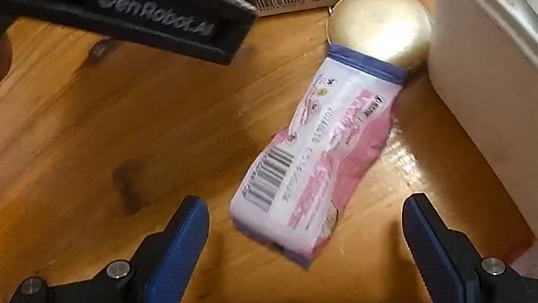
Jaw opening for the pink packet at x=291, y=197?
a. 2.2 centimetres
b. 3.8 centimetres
b. 3.8 centimetres

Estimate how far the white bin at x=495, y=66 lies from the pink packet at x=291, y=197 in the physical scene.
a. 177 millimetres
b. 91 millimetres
b. 91 millimetres

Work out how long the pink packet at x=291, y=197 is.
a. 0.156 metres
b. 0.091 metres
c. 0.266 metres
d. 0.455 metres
b. 0.091 metres

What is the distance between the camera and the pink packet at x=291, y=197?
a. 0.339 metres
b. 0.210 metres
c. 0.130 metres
c. 0.130 metres

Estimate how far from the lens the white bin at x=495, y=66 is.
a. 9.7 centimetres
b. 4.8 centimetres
a. 9.7 centimetres

